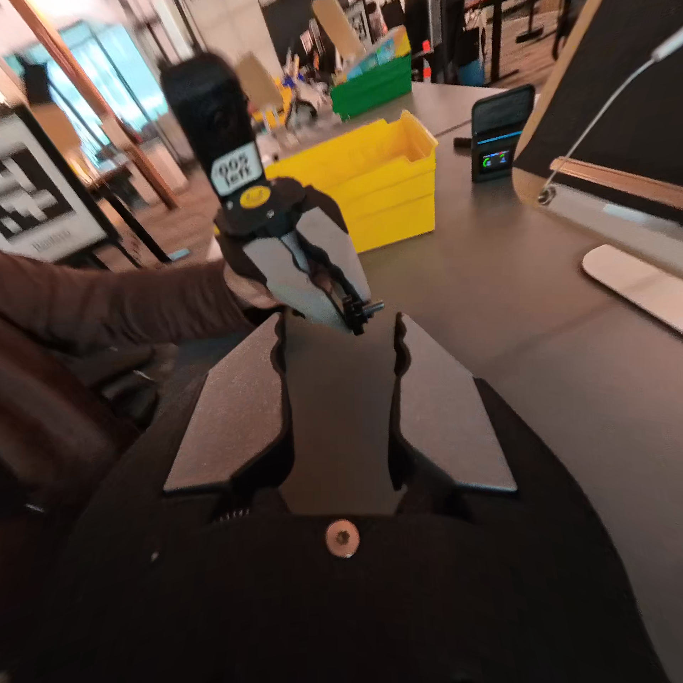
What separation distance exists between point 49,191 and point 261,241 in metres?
0.763

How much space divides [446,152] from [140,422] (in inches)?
46.95

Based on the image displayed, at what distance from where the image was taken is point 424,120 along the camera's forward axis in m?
0.727

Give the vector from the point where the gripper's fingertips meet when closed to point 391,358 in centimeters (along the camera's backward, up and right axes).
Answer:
(-11.3, -3.0, 4.7)

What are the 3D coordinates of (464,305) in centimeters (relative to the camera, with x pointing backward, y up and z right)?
(-28.0, 3.6, 12.0)

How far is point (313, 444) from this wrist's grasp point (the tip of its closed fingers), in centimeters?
12.8

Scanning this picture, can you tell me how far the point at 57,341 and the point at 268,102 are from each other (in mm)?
1703

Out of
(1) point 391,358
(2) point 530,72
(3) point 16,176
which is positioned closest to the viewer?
(1) point 391,358

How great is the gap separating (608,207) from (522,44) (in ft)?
20.136

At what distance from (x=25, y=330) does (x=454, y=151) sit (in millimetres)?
716

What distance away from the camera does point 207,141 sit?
0.618ft

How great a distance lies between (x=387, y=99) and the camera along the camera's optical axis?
1.027 m

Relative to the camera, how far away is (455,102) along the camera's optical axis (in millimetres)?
739

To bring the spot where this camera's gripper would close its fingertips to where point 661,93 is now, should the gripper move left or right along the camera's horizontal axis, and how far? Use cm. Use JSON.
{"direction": "right", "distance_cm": 17.2}

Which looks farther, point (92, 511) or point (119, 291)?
point (119, 291)

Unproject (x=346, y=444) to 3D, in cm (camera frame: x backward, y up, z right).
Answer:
(-22.4, -8.1, 0.4)

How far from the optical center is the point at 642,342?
20.4 cm

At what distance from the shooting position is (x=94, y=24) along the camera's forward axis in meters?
4.127

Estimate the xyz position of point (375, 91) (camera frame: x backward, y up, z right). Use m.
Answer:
(-1.004, 0.875, 0.119)

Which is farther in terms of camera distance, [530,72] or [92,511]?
[530,72]

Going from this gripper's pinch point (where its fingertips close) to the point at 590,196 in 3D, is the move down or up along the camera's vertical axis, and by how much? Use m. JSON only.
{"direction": "up", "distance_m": 0.078}

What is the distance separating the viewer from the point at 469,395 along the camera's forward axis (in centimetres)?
8.5

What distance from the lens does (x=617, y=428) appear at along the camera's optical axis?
0.175m

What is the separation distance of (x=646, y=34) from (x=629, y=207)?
0.095 metres

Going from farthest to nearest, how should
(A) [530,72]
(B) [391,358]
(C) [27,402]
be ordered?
(A) [530,72], (C) [27,402], (B) [391,358]

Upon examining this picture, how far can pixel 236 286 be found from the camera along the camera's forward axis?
0.262 m

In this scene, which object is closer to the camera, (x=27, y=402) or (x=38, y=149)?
(x=27, y=402)
